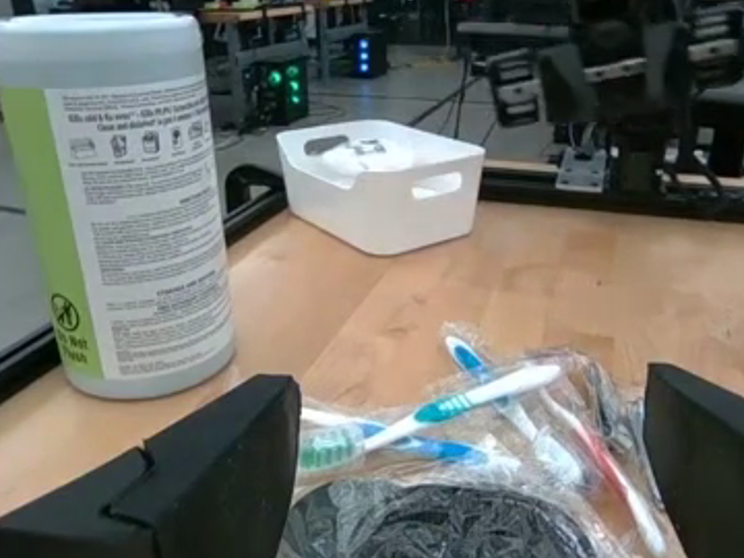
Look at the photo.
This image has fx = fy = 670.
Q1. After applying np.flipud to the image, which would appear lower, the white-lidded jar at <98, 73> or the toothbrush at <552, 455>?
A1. the white-lidded jar

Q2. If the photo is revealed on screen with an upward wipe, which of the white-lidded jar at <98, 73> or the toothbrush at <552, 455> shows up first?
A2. the toothbrush

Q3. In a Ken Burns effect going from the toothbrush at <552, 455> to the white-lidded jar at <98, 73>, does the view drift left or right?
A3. left

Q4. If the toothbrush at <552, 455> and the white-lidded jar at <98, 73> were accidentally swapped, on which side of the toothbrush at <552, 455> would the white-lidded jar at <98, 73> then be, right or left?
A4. right

